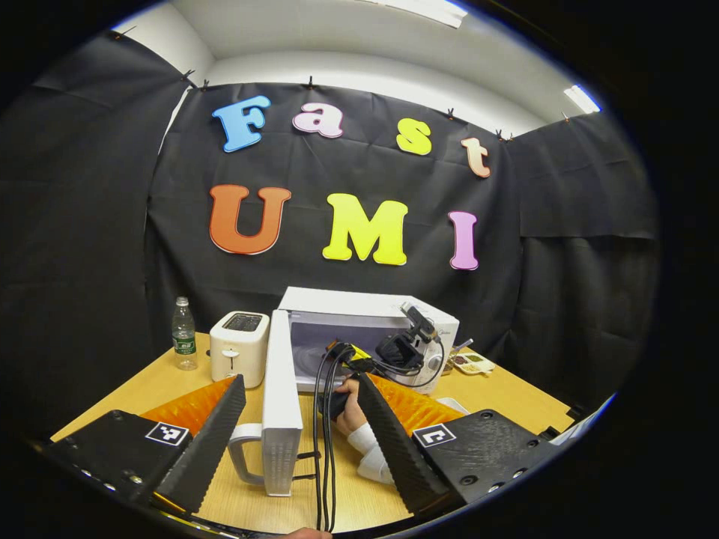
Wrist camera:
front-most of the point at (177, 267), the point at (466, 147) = point at (177, 267)
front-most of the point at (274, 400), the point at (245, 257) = point at (274, 400)
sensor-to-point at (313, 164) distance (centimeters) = 85.0
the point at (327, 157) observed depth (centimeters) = 86.4
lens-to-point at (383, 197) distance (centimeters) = 93.8
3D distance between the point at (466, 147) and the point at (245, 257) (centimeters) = 125.0
